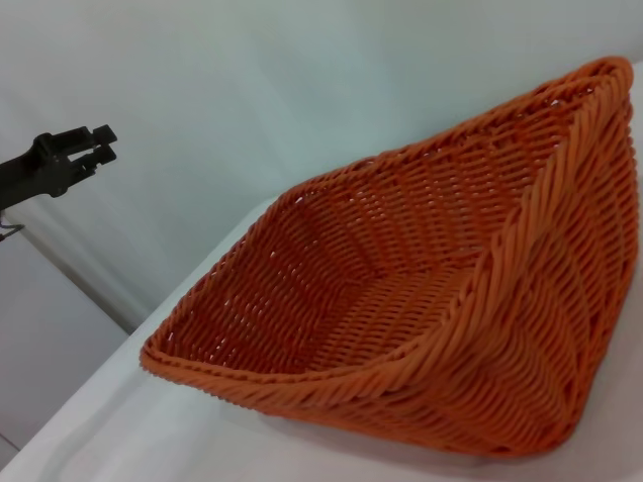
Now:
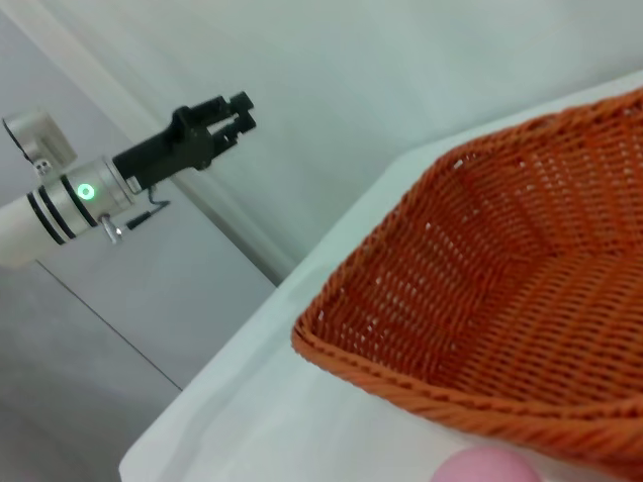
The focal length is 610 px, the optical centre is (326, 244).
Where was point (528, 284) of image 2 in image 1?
[358, 302]
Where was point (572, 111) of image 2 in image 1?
[387, 154]
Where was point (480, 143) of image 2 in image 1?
[316, 182]
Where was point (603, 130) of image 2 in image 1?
[410, 169]
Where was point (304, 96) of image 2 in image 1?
[165, 147]
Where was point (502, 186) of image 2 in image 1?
[336, 219]
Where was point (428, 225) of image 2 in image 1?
[272, 254]
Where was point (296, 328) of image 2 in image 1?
[145, 349]
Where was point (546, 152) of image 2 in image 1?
[369, 188]
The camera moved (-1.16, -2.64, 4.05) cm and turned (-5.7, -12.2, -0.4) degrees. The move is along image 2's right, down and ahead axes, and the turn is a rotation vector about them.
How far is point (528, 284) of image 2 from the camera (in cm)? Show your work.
Match in image 1: (358, 302)
Lens distortion: small
Without the rotation = (358, 302) rotated by (5.7, 12.2, 0.4) degrees = (491, 243)
Disparity in y = 243 − 284 = -41 px
Pixels from centre = 243 − 244 = -1 px
Depth = (focal length × move down − pixels from centre × move ahead) ÷ disparity = (610 × (-2.64) − (-1) × 4.05) ÷ (-41) = (-1610.4 − (-4.05)) ÷ (-41) = -1606.35 ÷ (-41) = 39.2 cm
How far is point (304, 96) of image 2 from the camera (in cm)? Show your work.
Match in image 1: (165, 147)
Lens distortion: small
Without the rotation = (165, 147) rotated by (5.7, 12.2, 0.4) degrees = (298, 87)
Disparity in y = 87 − 96 = -9 px, too small to triangulate
Estimated depth ≈ 102.9 cm
